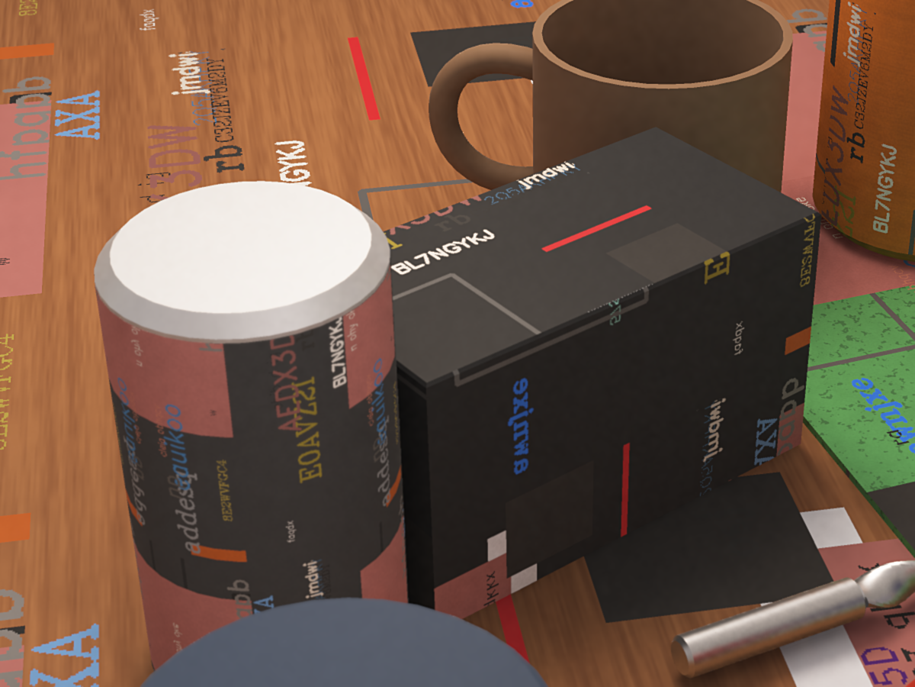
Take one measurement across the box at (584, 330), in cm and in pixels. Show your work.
Physical size ≈ 10.2 cm
Endpoints: (526, 177), (656, 518)
Size in pixels = √((656 - 526)² + (518 - 177)²) = 365 px
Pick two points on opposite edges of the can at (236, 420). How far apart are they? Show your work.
Physical size ≈ 6.4 cm
Endpoints: (117, 438), (397, 396)
Size in pixels = √((397 - 117)² + (438 - 396)²) = 283 px
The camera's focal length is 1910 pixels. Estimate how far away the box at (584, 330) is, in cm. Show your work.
Depth = focal length × physical size / size in pixels = 1910 × 10.2 / 365 = 53.4 cm
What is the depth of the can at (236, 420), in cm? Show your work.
Depth = focal length × physical size / size in pixels = 1910 × 6.4 / 283 = 43.2 cm
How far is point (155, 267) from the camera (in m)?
0.418
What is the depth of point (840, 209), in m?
0.646
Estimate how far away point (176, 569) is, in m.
0.442
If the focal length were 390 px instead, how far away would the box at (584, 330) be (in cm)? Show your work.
Depth = focal length × physical size / size in pixels = 390 × 10.2 / 365 = 10.9 cm
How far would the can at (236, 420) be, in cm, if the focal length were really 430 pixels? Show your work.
Depth = focal length × physical size / size in pixels = 430 × 6.4 / 283 = 9.7 cm
